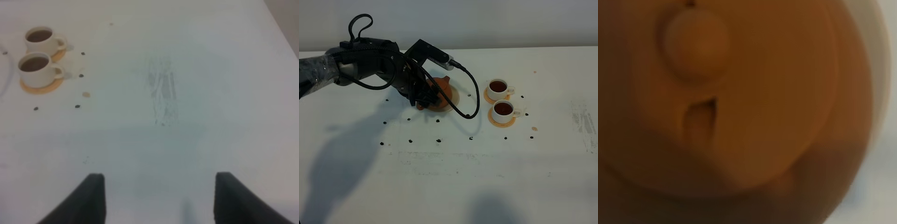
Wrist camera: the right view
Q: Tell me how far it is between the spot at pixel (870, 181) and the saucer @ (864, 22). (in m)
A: ~0.051 meters.
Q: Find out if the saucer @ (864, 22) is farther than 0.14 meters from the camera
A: Yes.
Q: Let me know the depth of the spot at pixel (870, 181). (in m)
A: ~0.194 meters.
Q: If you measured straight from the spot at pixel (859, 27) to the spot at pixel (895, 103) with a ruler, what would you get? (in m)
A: ~0.027 meters.
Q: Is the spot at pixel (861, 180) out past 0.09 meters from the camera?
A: Yes.
